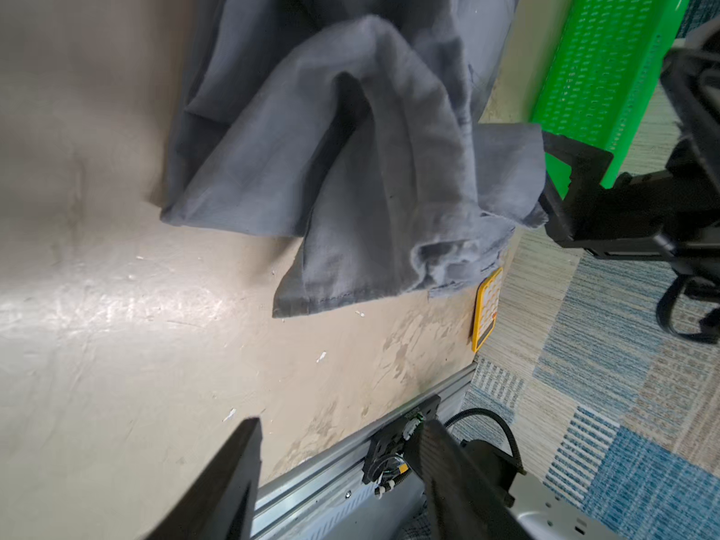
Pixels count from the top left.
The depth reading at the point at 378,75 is 107 millimetres.
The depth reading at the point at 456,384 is 629 millimetres.
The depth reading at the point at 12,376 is 109 millimetres.
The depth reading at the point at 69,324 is 117 millimetres.
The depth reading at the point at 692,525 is 525 millimetres.
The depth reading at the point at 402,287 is 128 millimetres.
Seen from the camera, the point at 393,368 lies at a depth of 376 millimetres.
